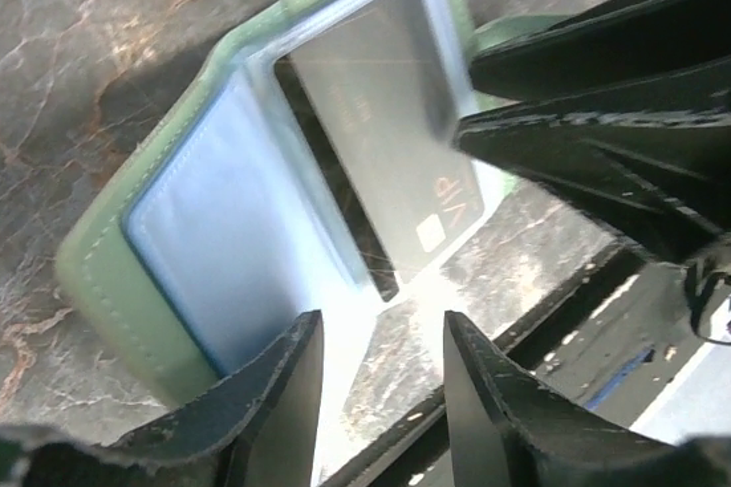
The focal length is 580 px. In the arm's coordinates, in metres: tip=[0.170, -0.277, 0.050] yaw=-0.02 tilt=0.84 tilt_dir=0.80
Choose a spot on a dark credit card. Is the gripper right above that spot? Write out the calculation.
Dark credit card: pixel (388, 133)
Where the gripper would land: (329, 296)
Gap right in the image ≈ 0.024 m
Gap up in the image ≈ 0.045 m
Image right, in the arm's axes = (cos(yaw), sin(yaw)) = (cos(-0.02), sin(-0.02)) = (1.000, -0.020)
Image up, in the arm's axes = (-sin(yaw), cos(yaw)) = (0.020, 1.000)
Move = gap right * image right + gap up * image up = 0.024 * (1.000, -0.020) + 0.045 * (0.020, 1.000) = (0.025, 0.045) m
New position = tip + move = (0.170, -0.277) + (0.025, 0.045) = (0.195, -0.232) m
Distance to move = sqrt(0.025^2 + 0.045^2) = 0.051 m
Lined up (within 0.02 m)? 0.051 >= 0.02, so no
